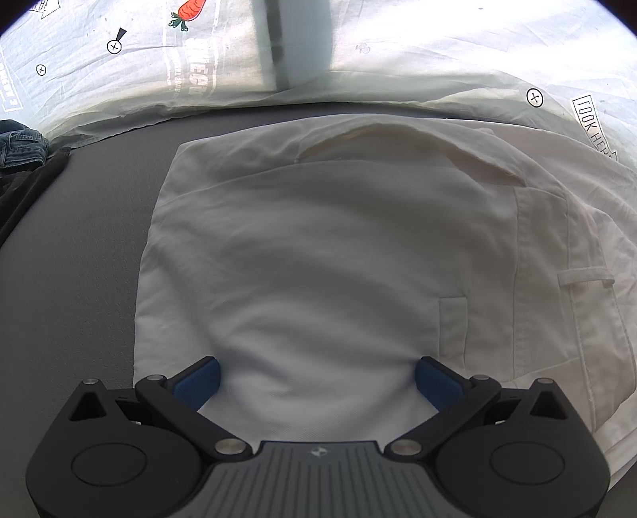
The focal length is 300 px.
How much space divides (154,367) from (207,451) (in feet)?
0.360

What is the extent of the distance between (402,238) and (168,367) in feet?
0.453

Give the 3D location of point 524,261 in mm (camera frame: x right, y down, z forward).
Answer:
(106, -14, 126)

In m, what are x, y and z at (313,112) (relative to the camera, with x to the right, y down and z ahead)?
(-0.005, -0.201, 0.298)

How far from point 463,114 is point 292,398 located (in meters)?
0.362

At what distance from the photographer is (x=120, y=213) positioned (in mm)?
240

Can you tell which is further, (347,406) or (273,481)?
(347,406)

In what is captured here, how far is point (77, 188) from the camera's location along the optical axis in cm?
27.8

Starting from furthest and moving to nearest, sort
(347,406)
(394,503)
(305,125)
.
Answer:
(305,125)
(347,406)
(394,503)

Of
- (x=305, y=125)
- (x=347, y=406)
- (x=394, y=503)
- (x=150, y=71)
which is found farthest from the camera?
(x=150, y=71)

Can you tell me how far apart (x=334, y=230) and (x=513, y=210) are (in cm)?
9.6

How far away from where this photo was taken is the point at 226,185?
154mm

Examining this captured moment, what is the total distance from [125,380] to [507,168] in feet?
0.882

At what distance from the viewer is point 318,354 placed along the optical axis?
0.419 ft

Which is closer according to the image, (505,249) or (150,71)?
(505,249)

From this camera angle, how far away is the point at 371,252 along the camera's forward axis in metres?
0.131

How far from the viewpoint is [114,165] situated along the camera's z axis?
0.287 metres

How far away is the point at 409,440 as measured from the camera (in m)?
0.062

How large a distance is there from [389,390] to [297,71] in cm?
33.9

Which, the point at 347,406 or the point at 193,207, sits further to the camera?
the point at 193,207

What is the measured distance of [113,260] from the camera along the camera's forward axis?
0.212 meters

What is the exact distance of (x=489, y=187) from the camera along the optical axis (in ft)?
0.434

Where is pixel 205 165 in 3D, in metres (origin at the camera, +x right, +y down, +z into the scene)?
(-0.069, -0.075, 0.162)
